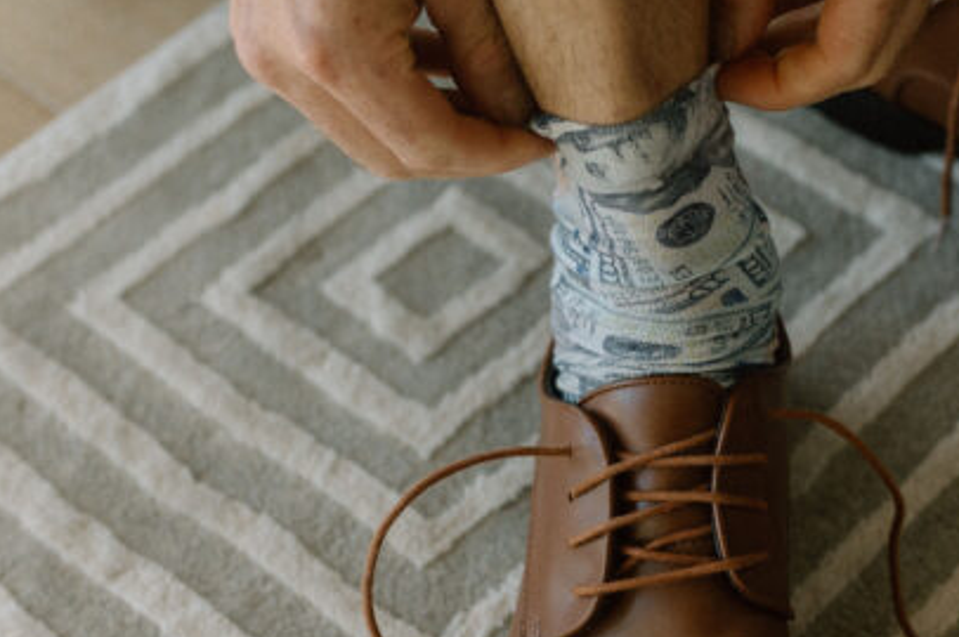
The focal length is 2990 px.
Q1. What's the 3D distance pixel (525, 62) to the dollar bill print sock at (655, 246)?
A1. 10.2cm

Q2. Figure out whether pixel (950, 414) or pixel (525, 62) is nearer the camera.
A2. pixel (525, 62)

Q3. Need depth of the dollar bill print sock at (655, 246) from the camera.
A3. 100.6cm

Q4. What's the depth of pixel (605, 609) in this frame?
A4. 102.9cm

